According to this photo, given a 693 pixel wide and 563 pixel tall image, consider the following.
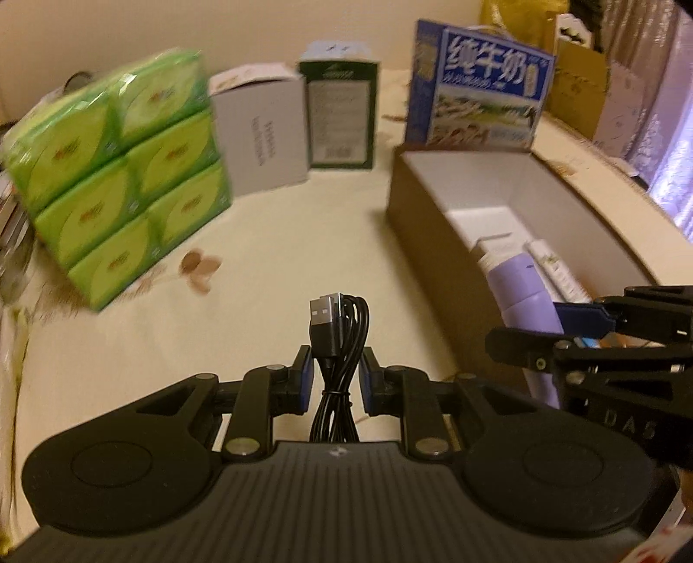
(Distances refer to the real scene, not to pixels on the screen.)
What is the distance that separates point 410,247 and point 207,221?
0.963 feet

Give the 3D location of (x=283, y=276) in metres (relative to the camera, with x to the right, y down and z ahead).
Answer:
(-0.066, 0.002, 0.388)

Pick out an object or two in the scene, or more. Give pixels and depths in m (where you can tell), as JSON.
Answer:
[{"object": "dark green box", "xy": [340, 117], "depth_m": 0.482}, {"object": "blue milk carton", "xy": [477, 91], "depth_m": 0.401}, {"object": "white box", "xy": [264, 139], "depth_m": 0.445}, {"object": "coiled black USB cable", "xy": [340, 342]}, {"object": "open brown cardboard box", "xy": [416, 225], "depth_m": 0.356}, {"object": "purple tube", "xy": [526, 295], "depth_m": 0.142}]

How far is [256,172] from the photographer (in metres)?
0.48

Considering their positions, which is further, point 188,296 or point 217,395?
point 188,296

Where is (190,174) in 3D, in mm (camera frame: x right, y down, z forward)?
(-197, -136, 388)

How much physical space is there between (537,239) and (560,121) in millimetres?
843

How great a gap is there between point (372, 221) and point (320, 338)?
338 mm

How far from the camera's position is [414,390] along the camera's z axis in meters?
0.09

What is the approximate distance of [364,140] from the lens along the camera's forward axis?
20.29 inches

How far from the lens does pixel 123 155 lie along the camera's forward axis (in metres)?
0.29

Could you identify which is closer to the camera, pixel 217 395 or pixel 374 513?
pixel 374 513

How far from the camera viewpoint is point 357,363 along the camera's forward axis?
0.14m

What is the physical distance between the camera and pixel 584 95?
2.544ft

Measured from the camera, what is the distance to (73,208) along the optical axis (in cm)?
26.0

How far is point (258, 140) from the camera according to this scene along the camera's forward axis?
443 millimetres

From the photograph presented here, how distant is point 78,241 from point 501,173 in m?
0.59
